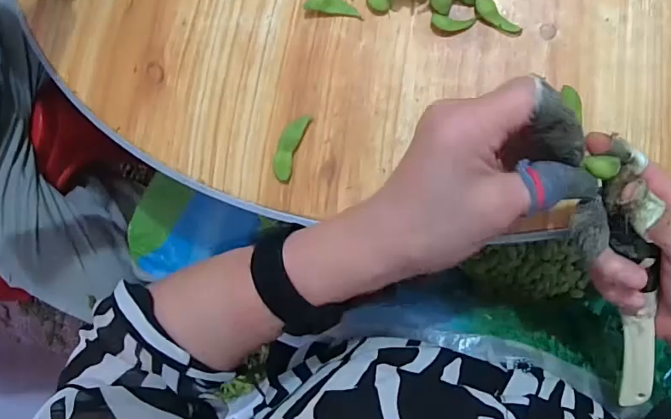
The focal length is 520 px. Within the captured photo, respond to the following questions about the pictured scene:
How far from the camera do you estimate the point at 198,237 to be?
20.72 inches

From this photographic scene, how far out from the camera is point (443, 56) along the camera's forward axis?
0.345m

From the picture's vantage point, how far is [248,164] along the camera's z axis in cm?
37.0

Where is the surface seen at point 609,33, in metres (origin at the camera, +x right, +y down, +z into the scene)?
(0.194, -0.126, 0.321)

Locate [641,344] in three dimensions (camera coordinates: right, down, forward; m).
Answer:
(0.182, 0.091, 0.277)

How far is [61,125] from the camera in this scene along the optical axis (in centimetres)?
78.4

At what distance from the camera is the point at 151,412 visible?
9.85 inches

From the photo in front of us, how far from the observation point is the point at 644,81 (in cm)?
31.8

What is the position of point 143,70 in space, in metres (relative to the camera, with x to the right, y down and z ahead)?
(-0.158, -0.102, 0.389)

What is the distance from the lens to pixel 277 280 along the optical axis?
29.4 centimetres

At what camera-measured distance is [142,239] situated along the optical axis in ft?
1.797

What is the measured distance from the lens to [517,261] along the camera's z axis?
1.648 feet
